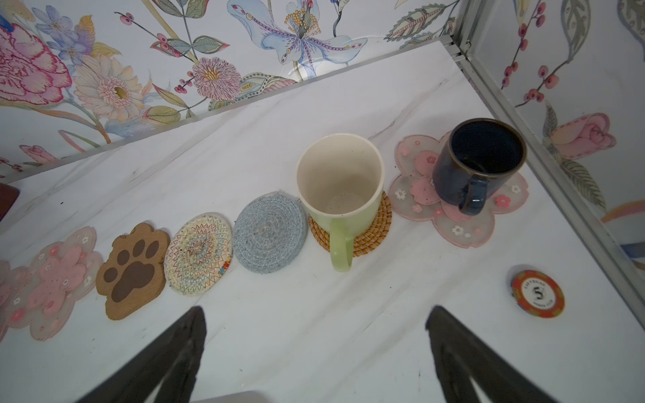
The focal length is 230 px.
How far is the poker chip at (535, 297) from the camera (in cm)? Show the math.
Real size: about 3.9 cm
Edges: (527, 312), (548, 276)
Size in pixels = sqrt((548 - 527)^2 + (312 - 276)^2) = 42 px
Depth = focal length * real size / size in pixels = 230 * 3.9 / 42 = 21.4 cm
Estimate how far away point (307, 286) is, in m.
0.27
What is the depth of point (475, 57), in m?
0.42
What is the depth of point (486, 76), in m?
0.40
